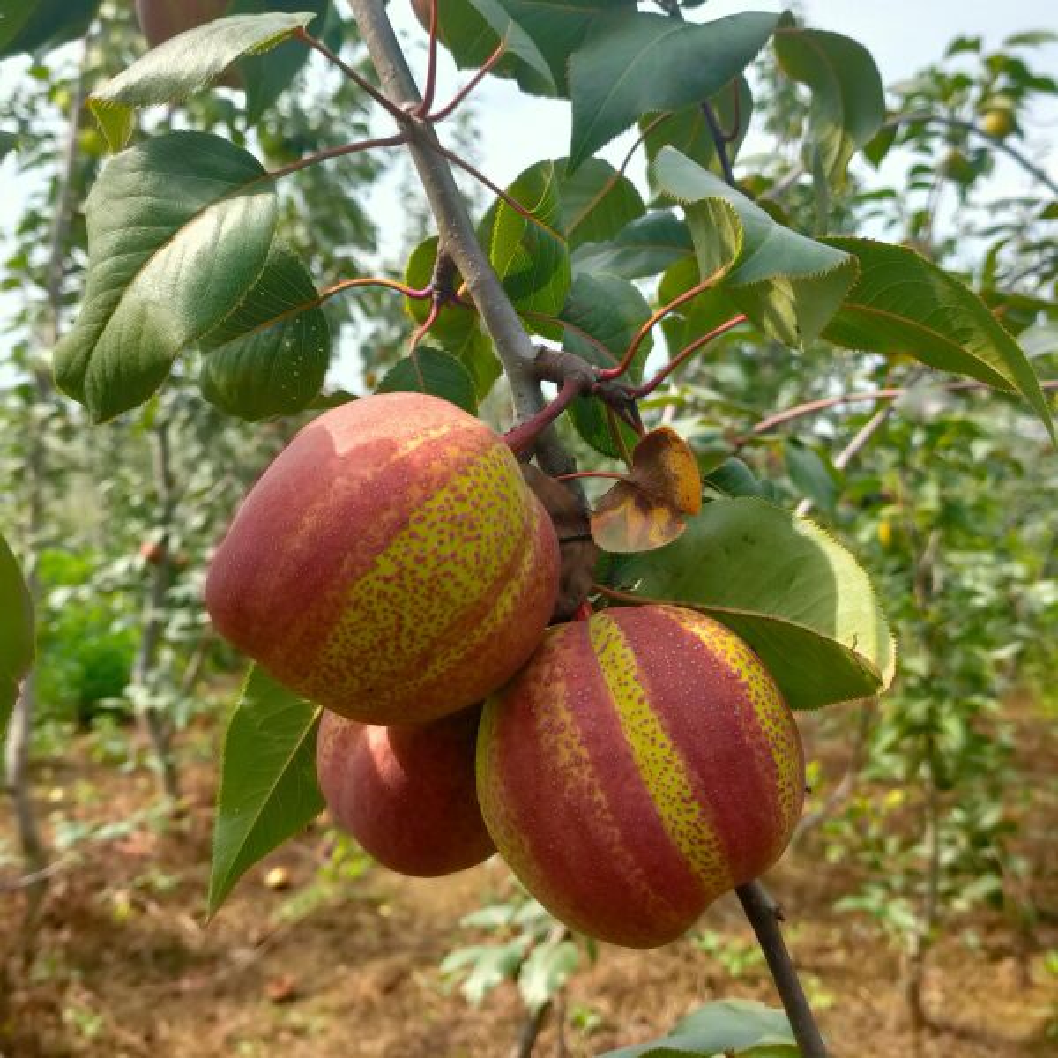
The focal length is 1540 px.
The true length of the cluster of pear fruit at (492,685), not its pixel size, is 144 mm.
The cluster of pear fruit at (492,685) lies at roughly 364 mm from the camera.
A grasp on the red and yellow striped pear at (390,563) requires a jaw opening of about 79 mm.
